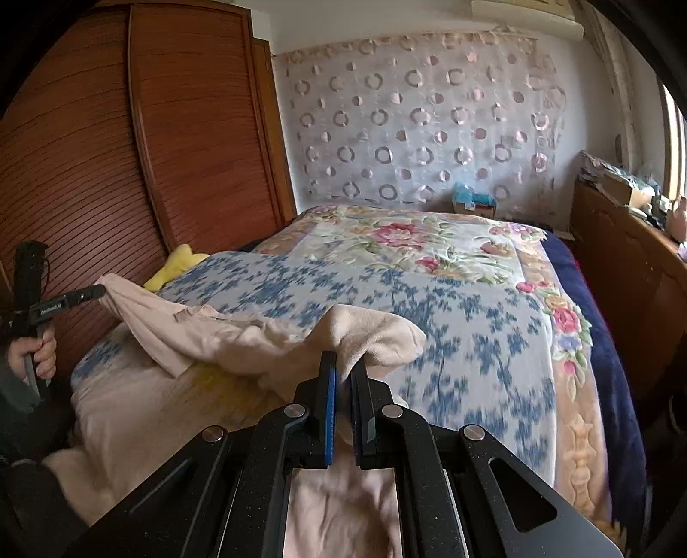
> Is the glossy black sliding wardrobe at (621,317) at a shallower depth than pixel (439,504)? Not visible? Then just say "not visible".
not visible
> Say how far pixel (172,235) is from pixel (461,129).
1.925 meters.
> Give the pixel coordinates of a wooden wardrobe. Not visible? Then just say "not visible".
(150,150)
